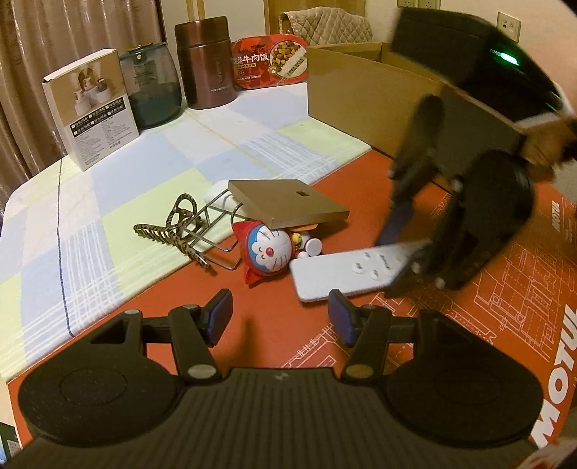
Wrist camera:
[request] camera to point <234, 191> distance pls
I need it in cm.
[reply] About 24.9 centimeters.
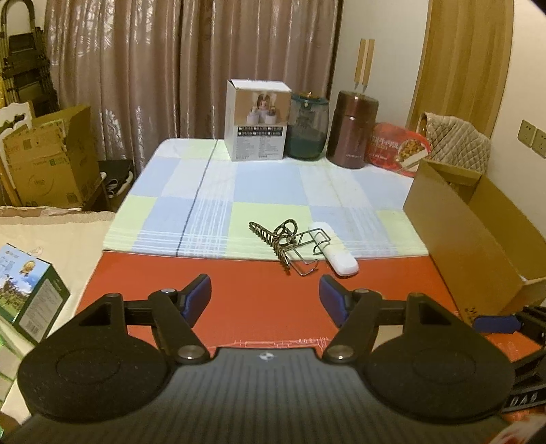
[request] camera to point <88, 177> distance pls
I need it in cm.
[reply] About 94.4 centimeters.
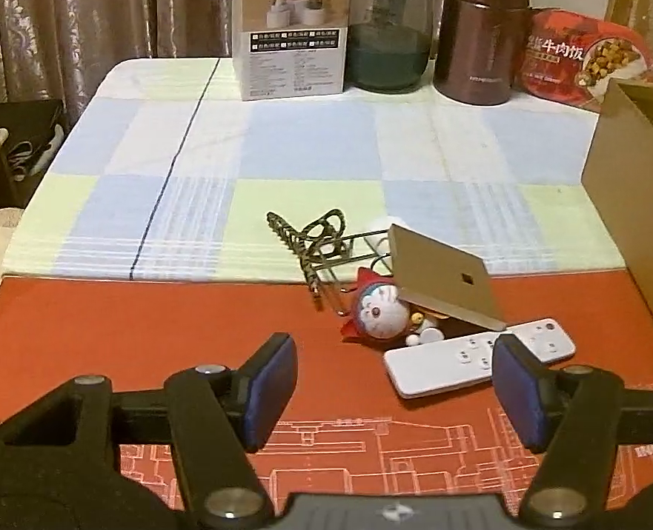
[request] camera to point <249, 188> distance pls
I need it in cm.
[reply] About 53.7 centimeters.
